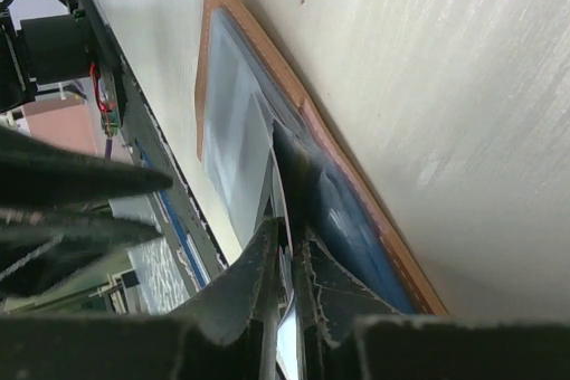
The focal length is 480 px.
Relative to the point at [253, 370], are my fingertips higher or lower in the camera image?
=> higher
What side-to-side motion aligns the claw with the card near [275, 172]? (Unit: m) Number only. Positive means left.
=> 0.003
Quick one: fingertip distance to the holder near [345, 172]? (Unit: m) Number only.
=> 0.034
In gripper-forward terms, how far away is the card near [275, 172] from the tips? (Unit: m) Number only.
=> 0.012
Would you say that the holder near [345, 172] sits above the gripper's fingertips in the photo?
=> yes
